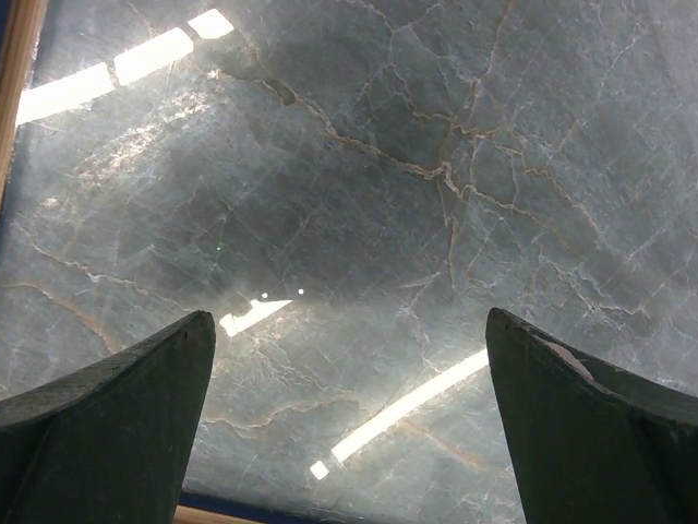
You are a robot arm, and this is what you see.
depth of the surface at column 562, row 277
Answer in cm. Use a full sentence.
In this image, the depth of the surface at column 562, row 277 is roughly 18.1 centimeters.

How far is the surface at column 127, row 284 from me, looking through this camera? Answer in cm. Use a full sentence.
Relative to the camera, the surface at column 127, row 284 sits at a depth of 15.9 centimeters.

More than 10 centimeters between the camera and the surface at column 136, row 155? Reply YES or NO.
YES

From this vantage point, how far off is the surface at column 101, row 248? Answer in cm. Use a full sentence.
From the viewpoint of this photo, the surface at column 101, row 248 is 15.4 centimeters away.

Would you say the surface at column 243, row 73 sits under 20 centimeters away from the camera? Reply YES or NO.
YES

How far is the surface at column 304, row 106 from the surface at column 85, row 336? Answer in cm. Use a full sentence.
Between the surface at column 304, row 106 and the surface at column 85, row 336, the distance is 10.8 centimeters.

